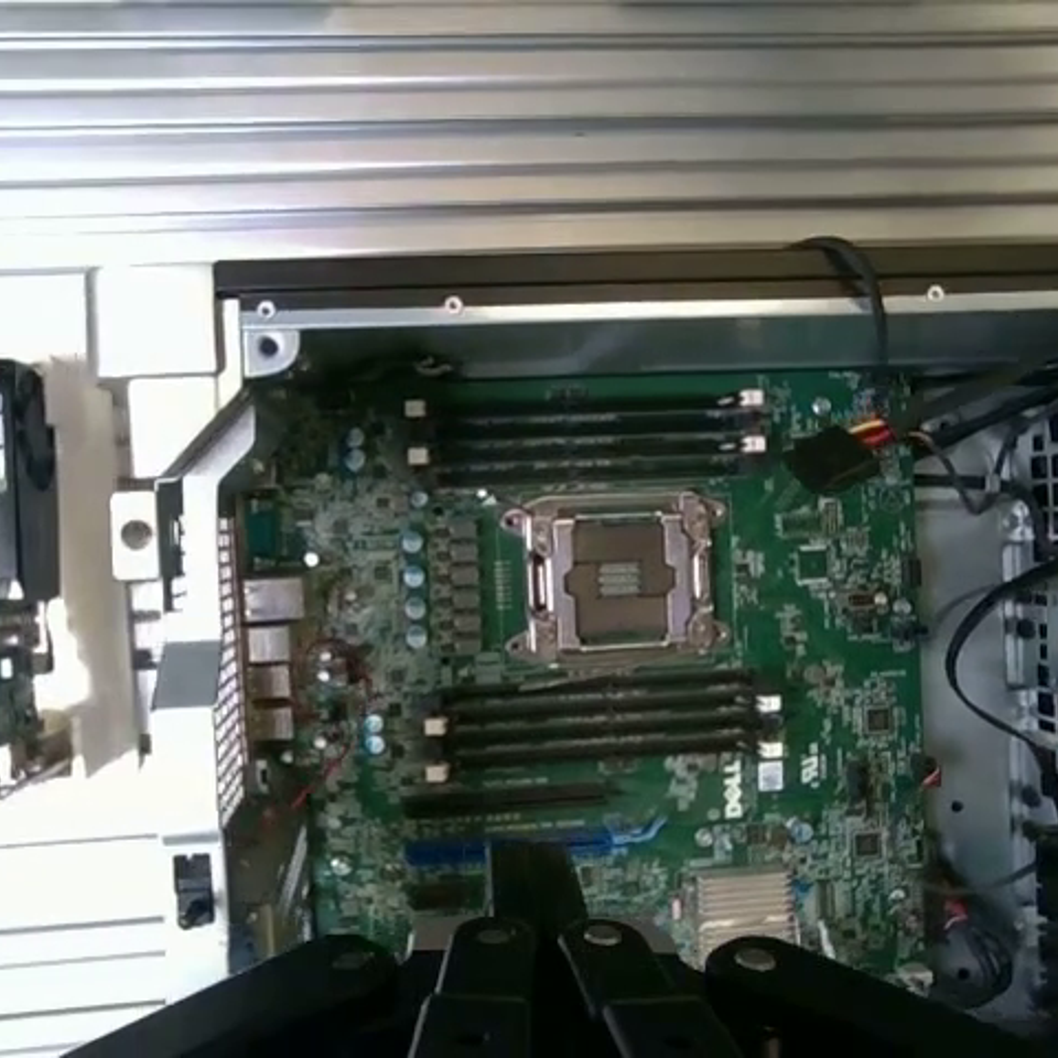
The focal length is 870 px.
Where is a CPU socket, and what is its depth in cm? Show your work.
Location: (620, 563)
Endpoints: (527, 581), (710, 575)
Size in the image = sqrt((710 - 527)^2 + (581 - 575)^2) = 183 px
Actual size ≈ 8.3 cm
Depth = focal length * actual size / size in the image = 870 * 8.3 / 183 = 39.5 cm
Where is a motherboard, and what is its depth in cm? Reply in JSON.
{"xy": [556, 607], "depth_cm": 38.6}
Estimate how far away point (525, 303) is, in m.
0.237
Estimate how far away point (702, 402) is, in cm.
39.1
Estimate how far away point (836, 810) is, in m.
0.401
